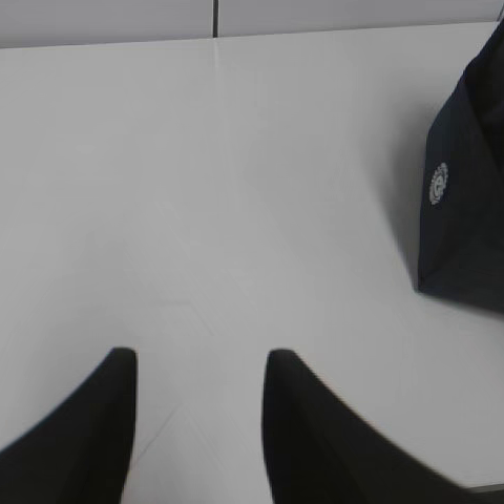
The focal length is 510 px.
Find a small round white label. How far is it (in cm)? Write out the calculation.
Pixel: (439, 184)
Endpoints: (433, 205), (444, 161)
Size in pixels = √((444 − 433)² + (205 − 161)²) = 45 px
Physical size ≈ 3.6 cm
Depth = focal length × physical size ÷ size in pixels = 510 × 3.6 ÷ 45 = 40.8 cm
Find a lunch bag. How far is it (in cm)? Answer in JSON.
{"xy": [474, 210], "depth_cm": 35.6}
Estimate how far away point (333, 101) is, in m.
0.600
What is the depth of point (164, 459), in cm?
33.2
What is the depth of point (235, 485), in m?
0.321
